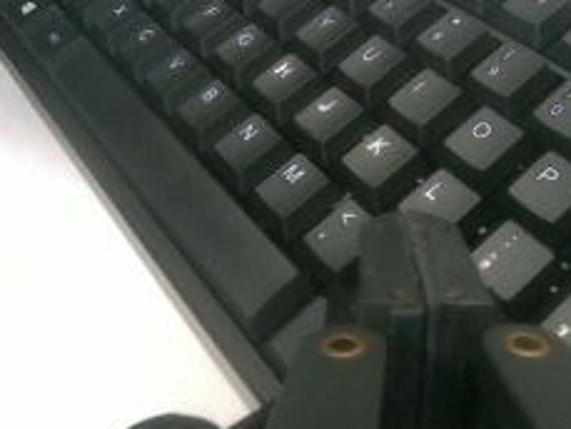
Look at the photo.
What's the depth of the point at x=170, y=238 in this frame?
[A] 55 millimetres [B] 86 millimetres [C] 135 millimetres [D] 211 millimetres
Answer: C
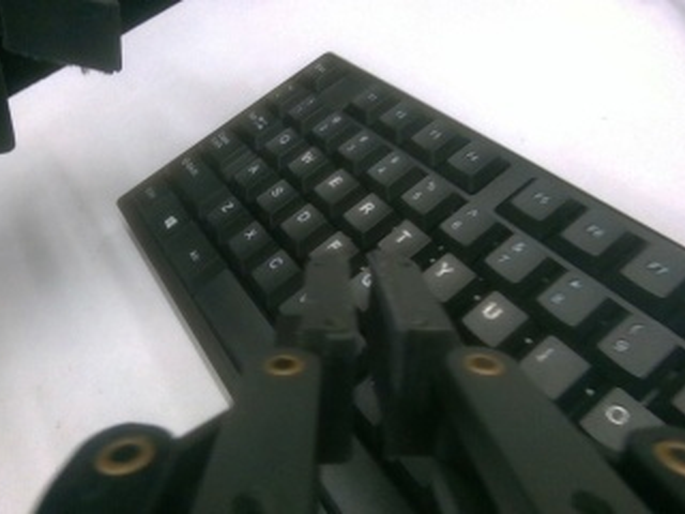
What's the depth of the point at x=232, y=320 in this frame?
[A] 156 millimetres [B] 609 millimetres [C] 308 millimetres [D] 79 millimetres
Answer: A
